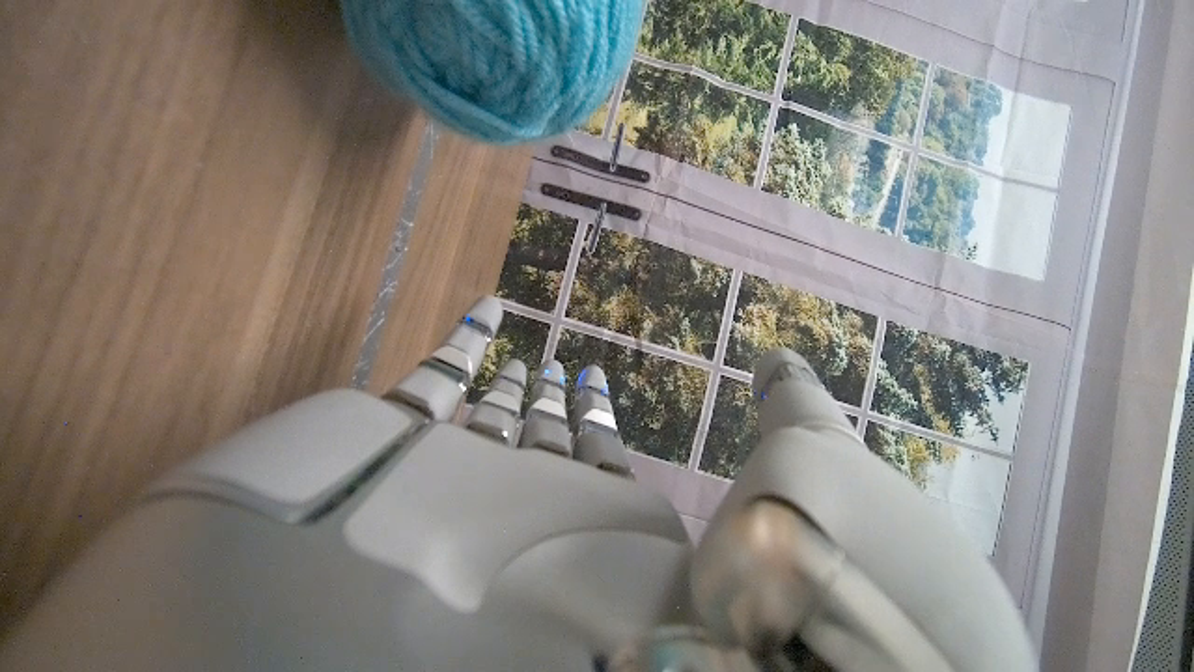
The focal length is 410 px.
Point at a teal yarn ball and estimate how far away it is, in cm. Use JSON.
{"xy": [508, 66], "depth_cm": 12.3}
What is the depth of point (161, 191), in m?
0.10
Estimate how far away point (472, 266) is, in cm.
37.5
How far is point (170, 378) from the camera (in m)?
0.12
